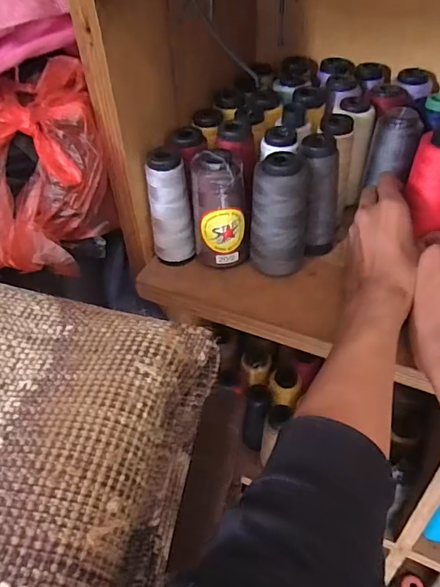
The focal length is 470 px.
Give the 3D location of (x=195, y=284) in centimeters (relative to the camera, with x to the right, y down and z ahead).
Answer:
(-2.3, -0.9, 45.1)

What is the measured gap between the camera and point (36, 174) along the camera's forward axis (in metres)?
0.366

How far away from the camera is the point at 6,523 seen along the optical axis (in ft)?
0.584

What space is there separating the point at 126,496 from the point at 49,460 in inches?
1.40

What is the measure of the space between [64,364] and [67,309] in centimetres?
4.1

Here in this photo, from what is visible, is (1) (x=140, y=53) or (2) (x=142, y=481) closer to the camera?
(2) (x=142, y=481)

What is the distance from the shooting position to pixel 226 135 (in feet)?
1.417

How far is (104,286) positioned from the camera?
1.588 ft

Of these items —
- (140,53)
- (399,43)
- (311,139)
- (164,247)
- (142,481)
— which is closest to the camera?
(142,481)

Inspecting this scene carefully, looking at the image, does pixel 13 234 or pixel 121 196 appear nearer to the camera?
pixel 13 234

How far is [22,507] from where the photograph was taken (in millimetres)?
181

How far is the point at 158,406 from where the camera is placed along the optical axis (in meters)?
0.221

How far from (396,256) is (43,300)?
0.278 meters

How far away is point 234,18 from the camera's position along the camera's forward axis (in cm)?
55.0

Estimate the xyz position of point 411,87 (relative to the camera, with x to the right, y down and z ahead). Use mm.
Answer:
(206, -222, 508)

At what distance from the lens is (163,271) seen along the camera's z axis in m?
0.467

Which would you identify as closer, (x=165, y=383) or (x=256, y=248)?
(x=165, y=383)

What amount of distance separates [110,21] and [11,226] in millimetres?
166

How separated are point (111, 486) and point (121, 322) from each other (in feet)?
0.278

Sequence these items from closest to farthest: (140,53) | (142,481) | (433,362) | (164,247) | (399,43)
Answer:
(142,481), (433,362), (140,53), (164,247), (399,43)

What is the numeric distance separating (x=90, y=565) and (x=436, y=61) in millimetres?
561

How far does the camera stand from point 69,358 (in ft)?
0.768

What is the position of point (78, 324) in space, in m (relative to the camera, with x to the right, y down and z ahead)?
(-0.075, 0.017, 0.251)
